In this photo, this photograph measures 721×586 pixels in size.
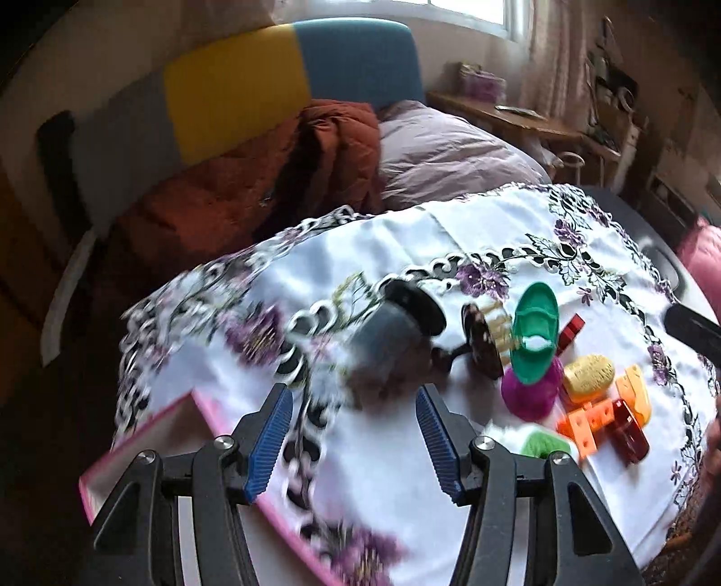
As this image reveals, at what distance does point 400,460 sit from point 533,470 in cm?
12.5

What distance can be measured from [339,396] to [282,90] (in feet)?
2.46

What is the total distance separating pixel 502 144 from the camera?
464 mm

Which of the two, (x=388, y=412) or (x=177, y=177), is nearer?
(x=388, y=412)

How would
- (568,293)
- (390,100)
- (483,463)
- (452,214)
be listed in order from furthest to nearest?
1. (390,100)
2. (452,214)
3. (568,293)
4. (483,463)

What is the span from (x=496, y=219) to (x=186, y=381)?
1.358 ft

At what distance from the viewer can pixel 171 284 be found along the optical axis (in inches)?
10.62

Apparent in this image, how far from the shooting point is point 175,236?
1.360ft

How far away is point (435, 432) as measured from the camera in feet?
0.29

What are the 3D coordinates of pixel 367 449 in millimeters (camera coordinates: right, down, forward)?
(9, 94, 178)

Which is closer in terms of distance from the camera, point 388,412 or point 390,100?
point 388,412

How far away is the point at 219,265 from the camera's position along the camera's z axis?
0.29 meters

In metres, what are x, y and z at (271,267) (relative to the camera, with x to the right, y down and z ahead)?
(-0.090, -0.051, 0.291)

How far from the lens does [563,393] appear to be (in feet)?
0.60

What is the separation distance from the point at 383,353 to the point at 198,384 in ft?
0.54

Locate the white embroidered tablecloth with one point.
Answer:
[473, 235]

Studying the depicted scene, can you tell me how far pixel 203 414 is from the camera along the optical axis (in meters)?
0.17

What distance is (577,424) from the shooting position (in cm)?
15.2
